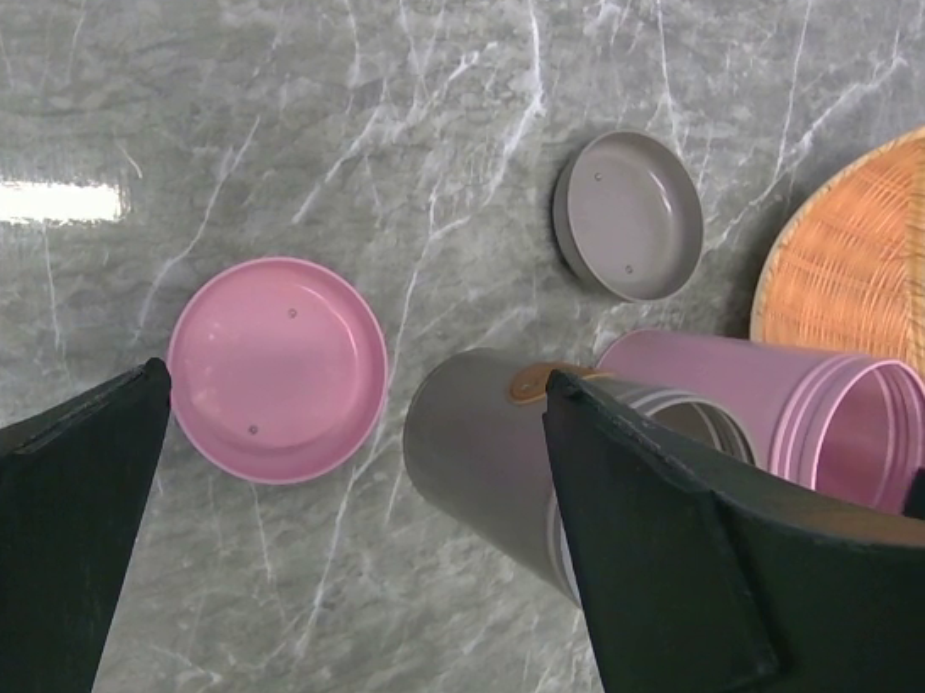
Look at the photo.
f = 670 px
Operator: Sideways, where's the pink lid located at (x=278, y=346) compared to the fingertips?
Options: right 4.9 centimeters | left 4.9 centimeters
Robot: left 4.9 centimeters
Operator: What forward advance puts the fingertips level with the pink lid located at (x=278, y=346)?
Options: 3.0 centimeters | 12.3 centimeters | 6.1 centimeters | 25.1 centimeters
Robot: 12.3 centimeters
